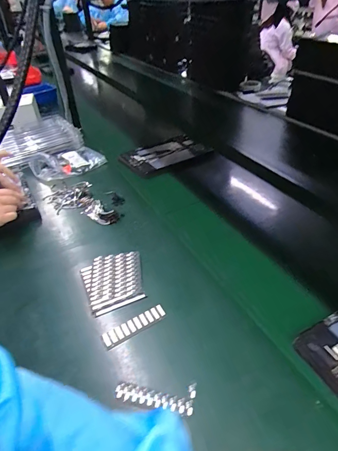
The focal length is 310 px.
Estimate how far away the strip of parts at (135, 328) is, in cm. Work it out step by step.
Edges: (103, 343), (163, 309)
Real span ≈ 10.5 cm
Span in pixels = √((163 - 103)² + (343 - 309)²) = 69 px
Distance from the camera = focal length · real span / span in pixels = 310 · 10.5 / 69 = 47.2 cm
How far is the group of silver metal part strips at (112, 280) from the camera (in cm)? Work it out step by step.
Edges: (84, 290), (141, 274)
Real span ≈ 10.4 cm
Span in pixels = √((141 - 84)² + (290 - 274)²) = 59 px
Distance from the camera = focal length · real span / span in pixels = 310 · 10.4 / 59 = 54.6 cm
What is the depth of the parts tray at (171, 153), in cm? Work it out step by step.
Edges: (119, 159), (212, 149)
Real span ≈ 27.7 cm
Span in pixels = √((212 - 119)² + (159 - 149)²) = 94 px
Distance from the camera = focal length · real span / span in pixels = 310 · 27.7 / 94 = 91.4 cm
